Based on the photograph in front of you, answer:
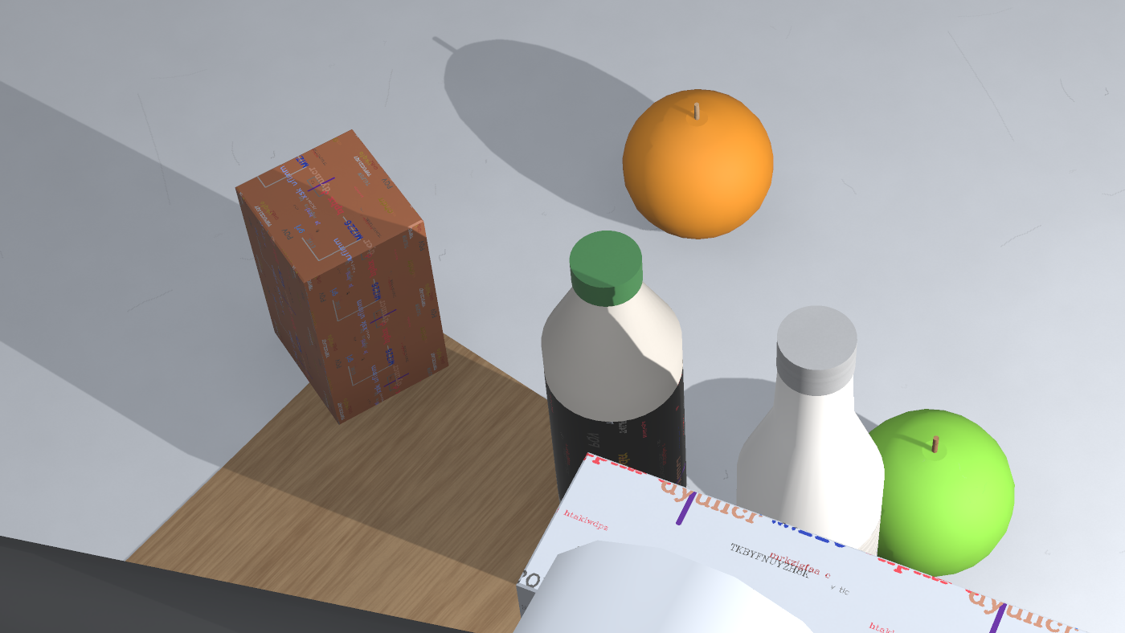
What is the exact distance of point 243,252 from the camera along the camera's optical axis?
1194 millimetres

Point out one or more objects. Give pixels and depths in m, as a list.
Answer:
- box (345, 275): 1.044 m

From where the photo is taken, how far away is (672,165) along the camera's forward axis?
3.708 feet

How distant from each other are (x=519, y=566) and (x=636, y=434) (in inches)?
4.54

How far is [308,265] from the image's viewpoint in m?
1.036

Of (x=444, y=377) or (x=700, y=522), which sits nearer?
(x=700, y=522)

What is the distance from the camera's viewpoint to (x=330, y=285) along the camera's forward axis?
1043 mm

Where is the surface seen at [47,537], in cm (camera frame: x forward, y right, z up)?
(109.7, -24.8, -10.6)

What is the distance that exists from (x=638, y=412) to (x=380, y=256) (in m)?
0.152

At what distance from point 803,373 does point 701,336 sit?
0.968 feet

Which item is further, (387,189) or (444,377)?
(444,377)

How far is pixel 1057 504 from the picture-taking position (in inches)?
42.28

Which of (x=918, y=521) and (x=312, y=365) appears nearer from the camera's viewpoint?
(x=918, y=521)

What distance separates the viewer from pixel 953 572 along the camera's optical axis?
102.8 centimetres

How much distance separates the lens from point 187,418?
1.133m

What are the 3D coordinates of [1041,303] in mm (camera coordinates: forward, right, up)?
(1144, 240, 7)

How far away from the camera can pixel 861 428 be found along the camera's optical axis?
35.69 inches

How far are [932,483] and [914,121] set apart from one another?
0.919 feet
